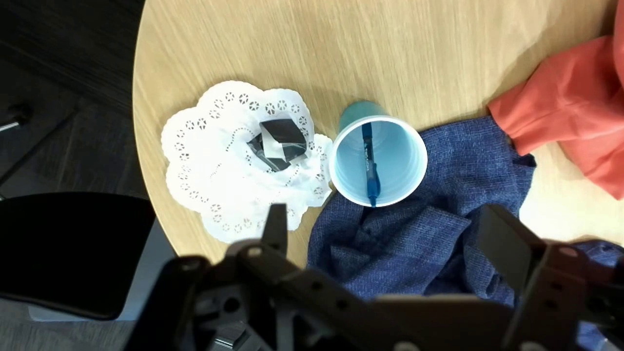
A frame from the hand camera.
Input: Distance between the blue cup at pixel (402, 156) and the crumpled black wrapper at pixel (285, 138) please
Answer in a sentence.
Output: From the blue cup at pixel (402, 156) to the crumpled black wrapper at pixel (285, 138) it is 13.7 cm.
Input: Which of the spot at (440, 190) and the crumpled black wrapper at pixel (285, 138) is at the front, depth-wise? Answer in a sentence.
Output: Looking at the spot at (440, 190) and the crumpled black wrapper at pixel (285, 138), what sits nearer the lens is the crumpled black wrapper at pixel (285, 138).
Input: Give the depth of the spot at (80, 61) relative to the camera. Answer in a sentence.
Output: From the viewpoint of this photo, the spot at (80, 61) is 111.5 cm away.
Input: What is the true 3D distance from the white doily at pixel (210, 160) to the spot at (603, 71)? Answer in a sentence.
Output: The spot at (603, 71) lies at a distance from the white doily at pixel (210, 160) of about 47.5 cm.
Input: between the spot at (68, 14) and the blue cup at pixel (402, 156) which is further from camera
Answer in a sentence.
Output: For the spot at (68, 14) versus the blue cup at pixel (402, 156), the deeper object is the spot at (68, 14).
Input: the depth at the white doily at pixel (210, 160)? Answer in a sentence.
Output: The depth of the white doily at pixel (210, 160) is 45.6 cm.
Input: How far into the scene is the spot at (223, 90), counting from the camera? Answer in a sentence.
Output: The estimated depth of the spot at (223, 90) from the camera is 43.0 cm.
